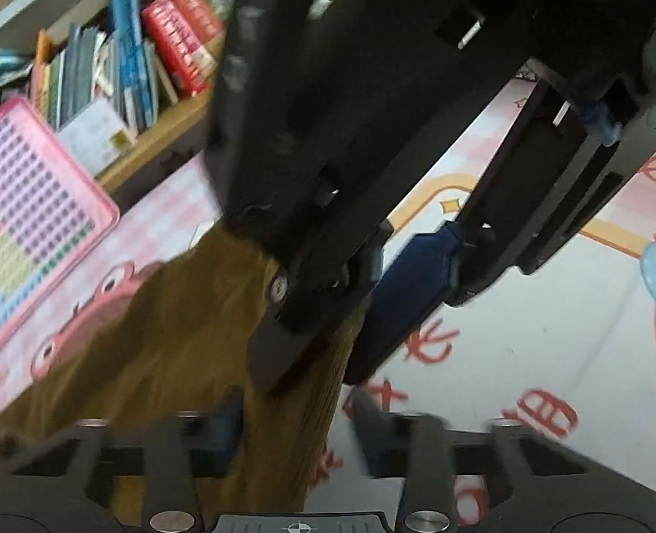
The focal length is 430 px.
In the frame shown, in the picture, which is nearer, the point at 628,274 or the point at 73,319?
the point at 628,274

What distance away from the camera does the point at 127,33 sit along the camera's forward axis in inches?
17.73

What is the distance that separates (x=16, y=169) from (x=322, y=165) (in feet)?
1.593

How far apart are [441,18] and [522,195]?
0.054 metres

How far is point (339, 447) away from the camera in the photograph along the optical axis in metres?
0.169

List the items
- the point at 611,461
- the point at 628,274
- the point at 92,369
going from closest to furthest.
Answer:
the point at 611,461
the point at 628,274
the point at 92,369

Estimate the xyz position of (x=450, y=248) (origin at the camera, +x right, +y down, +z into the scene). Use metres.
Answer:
(0.030, -0.004, 0.103)

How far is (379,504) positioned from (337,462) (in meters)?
0.026

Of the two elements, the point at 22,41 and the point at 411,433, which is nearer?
the point at 411,433

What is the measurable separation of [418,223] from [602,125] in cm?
18.0

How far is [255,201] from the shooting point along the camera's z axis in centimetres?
6.5

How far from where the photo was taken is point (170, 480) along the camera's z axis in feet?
0.222

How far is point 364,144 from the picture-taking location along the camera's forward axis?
0.066 meters

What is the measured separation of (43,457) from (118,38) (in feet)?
1.765

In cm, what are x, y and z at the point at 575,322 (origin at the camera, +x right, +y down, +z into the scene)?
(10.8, 2.2, 16.6)

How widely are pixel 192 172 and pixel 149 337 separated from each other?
255 millimetres

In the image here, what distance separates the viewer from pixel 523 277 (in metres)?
0.193

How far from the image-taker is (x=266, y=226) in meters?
0.072

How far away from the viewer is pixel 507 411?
0.505 feet

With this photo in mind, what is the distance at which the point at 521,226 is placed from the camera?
0.094 m

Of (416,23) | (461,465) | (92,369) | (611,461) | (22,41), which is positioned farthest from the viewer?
(22,41)

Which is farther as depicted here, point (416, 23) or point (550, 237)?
point (550, 237)

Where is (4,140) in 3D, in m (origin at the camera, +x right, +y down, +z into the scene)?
(-0.366, -0.152, 0.383)
